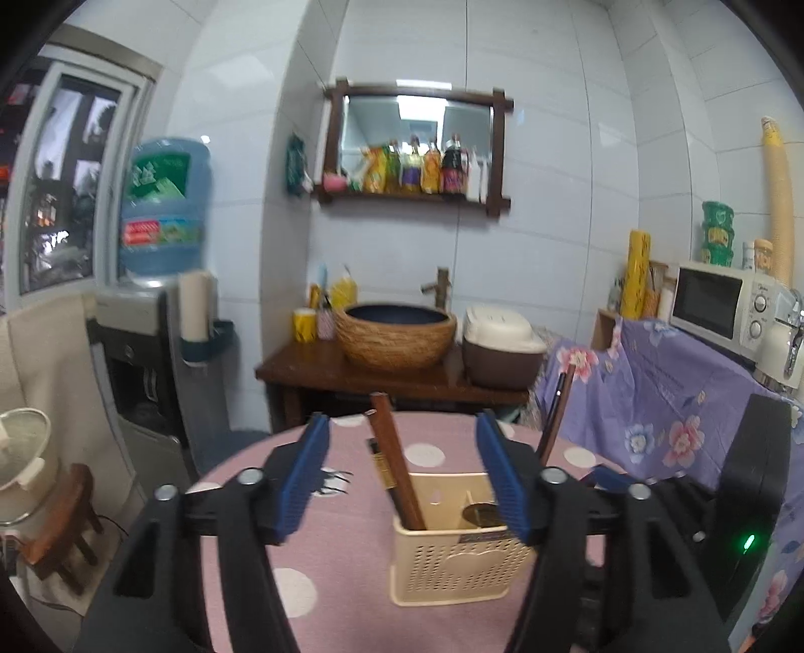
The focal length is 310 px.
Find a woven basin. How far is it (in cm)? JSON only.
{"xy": [396, 334], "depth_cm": 81.7}
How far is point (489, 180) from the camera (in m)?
1.062
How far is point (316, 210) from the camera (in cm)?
114.4
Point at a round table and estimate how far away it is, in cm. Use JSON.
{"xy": [302, 568], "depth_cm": 27.3}
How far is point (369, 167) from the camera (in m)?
1.015
